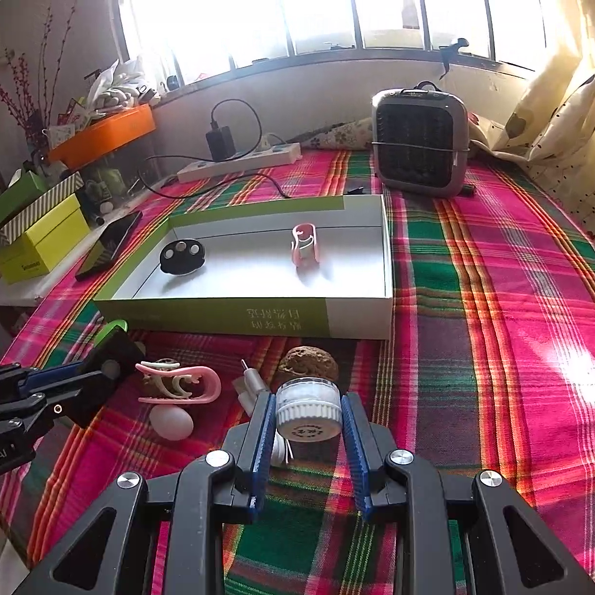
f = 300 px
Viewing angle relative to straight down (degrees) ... 50
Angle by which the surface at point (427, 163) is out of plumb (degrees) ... 5
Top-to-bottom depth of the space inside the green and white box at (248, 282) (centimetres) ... 3.5
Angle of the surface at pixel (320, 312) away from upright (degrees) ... 1
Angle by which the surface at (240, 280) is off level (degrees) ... 1
